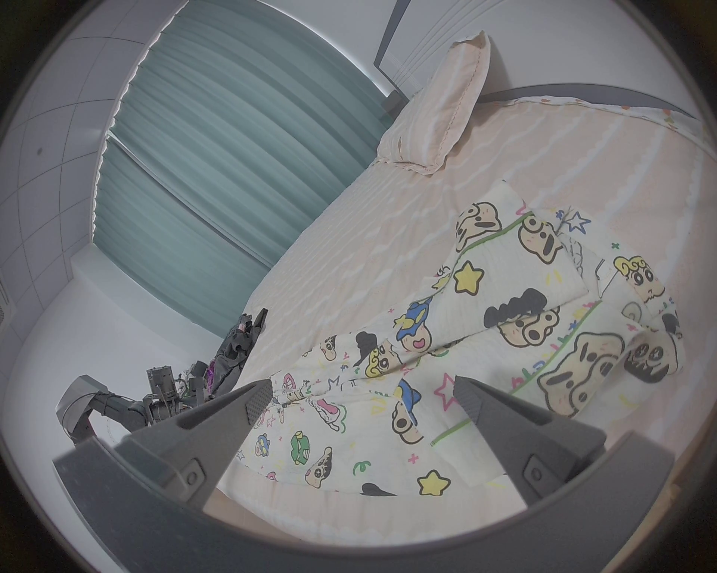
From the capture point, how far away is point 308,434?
0.200 metres

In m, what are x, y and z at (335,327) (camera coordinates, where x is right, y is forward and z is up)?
(-0.038, 0.318, -0.069)

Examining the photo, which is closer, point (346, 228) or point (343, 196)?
point (346, 228)

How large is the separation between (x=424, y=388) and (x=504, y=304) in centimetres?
8.2

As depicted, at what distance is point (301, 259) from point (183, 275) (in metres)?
1.896

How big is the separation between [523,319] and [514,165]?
260 millimetres

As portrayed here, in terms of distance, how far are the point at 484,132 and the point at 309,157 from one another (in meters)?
1.336

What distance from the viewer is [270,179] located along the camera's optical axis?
1351 mm

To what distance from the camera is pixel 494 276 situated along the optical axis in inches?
4.60

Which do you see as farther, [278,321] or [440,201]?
[278,321]

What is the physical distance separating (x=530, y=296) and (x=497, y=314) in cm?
2.6

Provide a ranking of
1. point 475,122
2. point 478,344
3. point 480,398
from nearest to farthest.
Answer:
point 480,398
point 478,344
point 475,122

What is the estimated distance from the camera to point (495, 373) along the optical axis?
4.06 inches

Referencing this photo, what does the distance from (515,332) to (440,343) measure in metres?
0.056

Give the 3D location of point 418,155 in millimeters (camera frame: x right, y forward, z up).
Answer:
(153, 418, 331)

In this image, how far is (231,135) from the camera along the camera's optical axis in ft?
3.578

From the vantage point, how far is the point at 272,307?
2.474ft

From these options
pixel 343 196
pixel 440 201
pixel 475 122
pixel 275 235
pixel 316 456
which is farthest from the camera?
pixel 275 235

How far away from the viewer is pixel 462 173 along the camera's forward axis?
30.2 cm

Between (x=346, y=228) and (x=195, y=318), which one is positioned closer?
(x=346, y=228)

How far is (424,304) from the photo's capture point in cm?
16.9

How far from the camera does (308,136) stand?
3.938 feet

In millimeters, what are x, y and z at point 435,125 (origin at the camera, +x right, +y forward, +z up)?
(186, 359, 383)
